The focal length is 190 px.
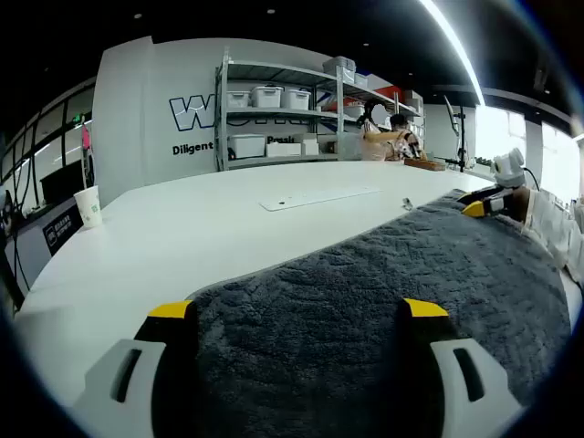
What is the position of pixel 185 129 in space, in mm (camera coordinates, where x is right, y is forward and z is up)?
(-1366, 1923, 1105)

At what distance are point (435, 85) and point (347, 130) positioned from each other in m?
3.210

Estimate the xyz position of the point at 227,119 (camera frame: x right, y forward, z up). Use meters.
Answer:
(-0.887, 2.166, 1.277)

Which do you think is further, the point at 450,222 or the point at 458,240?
the point at 450,222

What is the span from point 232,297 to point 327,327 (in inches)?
2.58

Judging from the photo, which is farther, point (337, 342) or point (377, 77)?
point (377, 77)

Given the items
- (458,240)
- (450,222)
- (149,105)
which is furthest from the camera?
(149,105)

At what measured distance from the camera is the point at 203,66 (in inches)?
66.57

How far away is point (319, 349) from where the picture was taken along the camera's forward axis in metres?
0.084

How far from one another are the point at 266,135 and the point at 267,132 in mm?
44

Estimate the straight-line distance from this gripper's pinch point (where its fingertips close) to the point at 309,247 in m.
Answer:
0.073

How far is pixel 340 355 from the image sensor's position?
7.9 cm

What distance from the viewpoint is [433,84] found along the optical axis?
301.5 cm

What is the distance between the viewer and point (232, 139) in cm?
200.7

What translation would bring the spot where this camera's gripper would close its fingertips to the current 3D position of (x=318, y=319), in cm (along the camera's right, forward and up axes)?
(1.6, -2.1, -1.0)

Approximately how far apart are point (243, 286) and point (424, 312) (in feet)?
0.394

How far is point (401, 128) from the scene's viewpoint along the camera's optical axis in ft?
5.457

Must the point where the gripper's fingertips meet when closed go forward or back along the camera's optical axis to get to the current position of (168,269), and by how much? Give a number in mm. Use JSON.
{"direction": "forward", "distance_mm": 28}

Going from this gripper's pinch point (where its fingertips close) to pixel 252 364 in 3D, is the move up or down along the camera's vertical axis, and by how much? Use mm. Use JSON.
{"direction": "down", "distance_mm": 22}

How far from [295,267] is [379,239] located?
10.3 cm

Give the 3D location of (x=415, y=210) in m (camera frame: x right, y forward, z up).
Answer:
(0.206, 0.287, 0.014)

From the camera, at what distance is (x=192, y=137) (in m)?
2.006

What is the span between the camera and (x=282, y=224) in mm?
247

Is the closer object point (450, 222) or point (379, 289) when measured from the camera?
point (379, 289)

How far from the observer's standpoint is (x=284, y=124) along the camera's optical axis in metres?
2.594

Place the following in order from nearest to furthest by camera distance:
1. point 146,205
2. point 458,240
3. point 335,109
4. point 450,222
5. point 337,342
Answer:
point 337,342 < point 458,240 < point 450,222 < point 146,205 < point 335,109

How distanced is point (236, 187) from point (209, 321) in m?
0.404
